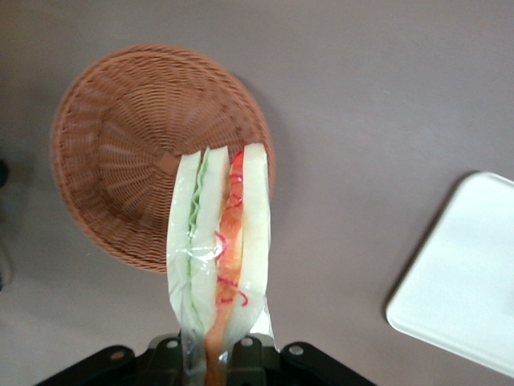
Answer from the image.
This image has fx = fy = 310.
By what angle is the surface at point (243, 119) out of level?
57°.
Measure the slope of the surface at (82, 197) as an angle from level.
54°.
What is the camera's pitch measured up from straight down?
14°.
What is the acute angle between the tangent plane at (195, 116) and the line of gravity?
89°.
